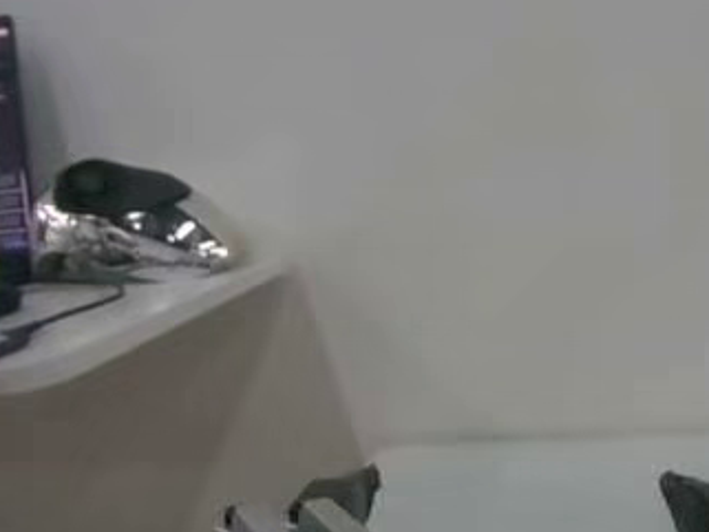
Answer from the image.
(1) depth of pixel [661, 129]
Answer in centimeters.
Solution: About 63.8cm.
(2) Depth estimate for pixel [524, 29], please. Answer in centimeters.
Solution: About 66.6cm.
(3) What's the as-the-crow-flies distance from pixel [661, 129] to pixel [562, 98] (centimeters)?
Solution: About 9.7cm.
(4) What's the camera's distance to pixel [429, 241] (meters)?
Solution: About 0.727m.
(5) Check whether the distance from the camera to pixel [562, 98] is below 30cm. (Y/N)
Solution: N.
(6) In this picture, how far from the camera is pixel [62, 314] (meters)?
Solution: About 0.571m.
